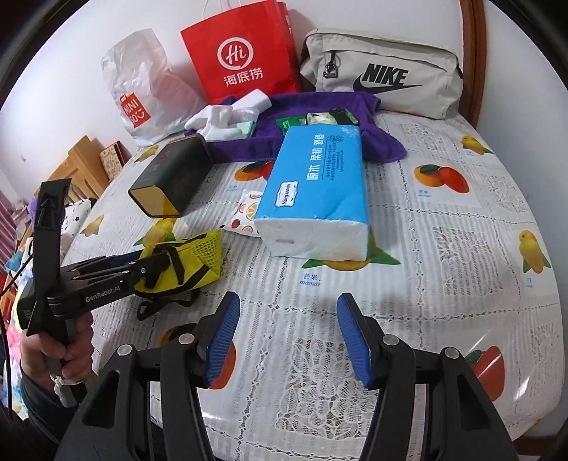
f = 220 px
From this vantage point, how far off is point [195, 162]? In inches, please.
11.2
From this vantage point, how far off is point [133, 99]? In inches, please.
13.4
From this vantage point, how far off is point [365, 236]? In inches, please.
6.2
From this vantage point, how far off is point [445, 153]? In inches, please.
10.1
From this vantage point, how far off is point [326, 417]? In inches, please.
4.6
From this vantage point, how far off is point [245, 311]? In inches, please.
7.1
